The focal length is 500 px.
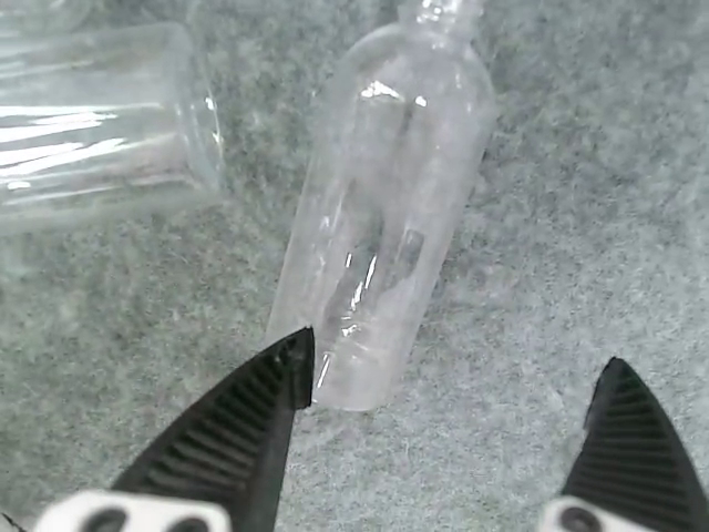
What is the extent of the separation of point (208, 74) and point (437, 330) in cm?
10.9

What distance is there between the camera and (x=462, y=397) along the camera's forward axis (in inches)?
7.35

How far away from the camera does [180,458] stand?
0.086 m

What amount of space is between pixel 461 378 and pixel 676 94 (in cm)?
11.6

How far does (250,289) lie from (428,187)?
0.216ft

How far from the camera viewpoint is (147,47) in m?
0.135

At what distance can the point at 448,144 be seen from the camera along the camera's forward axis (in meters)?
0.154

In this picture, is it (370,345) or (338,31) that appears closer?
(338,31)

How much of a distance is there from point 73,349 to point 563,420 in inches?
7.00

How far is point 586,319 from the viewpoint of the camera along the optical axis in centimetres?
18.1

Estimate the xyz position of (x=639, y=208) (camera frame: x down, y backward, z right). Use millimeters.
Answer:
(-20, -168, 92)

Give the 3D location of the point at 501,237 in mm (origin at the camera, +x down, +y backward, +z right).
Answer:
(-10, -166, 46)

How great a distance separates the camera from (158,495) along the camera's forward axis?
78mm

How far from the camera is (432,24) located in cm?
14.1

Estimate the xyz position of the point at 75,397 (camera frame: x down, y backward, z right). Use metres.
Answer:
(0.043, -0.167, -0.096)

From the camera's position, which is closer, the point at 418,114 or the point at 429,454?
the point at 418,114

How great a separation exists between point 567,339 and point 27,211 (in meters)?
0.182

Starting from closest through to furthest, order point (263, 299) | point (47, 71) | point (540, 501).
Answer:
point (47, 71)
point (263, 299)
point (540, 501)

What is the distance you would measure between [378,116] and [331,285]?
0.181 feet

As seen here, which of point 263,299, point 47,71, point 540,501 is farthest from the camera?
point 540,501

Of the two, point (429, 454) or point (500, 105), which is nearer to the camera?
point (500, 105)

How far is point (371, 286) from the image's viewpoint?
0.546ft

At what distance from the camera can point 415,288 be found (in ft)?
0.555
